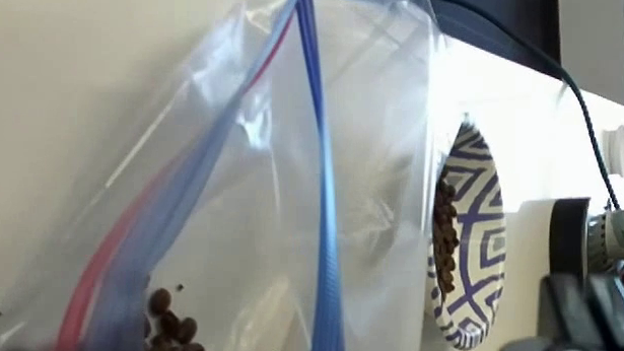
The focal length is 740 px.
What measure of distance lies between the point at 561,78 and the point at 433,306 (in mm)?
542

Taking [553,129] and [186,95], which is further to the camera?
[553,129]

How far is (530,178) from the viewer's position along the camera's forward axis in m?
0.723

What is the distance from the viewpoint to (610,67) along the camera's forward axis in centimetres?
387.0

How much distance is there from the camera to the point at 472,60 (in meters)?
0.589

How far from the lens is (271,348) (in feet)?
1.091

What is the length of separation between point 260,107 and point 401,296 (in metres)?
0.111

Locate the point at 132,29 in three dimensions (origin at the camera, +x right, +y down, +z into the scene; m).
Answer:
(-0.061, -0.050, 0.280)

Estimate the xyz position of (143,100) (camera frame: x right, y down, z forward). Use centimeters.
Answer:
(-5.8, -2.6, 28.1)

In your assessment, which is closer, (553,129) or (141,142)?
(141,142)

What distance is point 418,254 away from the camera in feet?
0.867

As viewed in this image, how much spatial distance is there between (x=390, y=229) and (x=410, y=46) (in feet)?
0.265

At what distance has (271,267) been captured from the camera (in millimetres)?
337

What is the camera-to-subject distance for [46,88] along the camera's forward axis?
0.247 m

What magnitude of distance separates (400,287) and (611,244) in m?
0.675

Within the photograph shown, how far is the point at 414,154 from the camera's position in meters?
0.289

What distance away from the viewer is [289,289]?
13.66 inches

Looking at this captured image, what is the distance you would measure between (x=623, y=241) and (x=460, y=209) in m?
0.419

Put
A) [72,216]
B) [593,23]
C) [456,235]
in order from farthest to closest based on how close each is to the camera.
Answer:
[593,23]
[456,235]
[72,216]

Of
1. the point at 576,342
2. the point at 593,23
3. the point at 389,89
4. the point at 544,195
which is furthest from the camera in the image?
the point at 593,23

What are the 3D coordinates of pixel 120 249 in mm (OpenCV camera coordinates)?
(-48, 19, 202)

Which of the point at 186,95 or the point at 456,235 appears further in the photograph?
the point at 456,235

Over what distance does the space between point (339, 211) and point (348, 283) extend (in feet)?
0.130
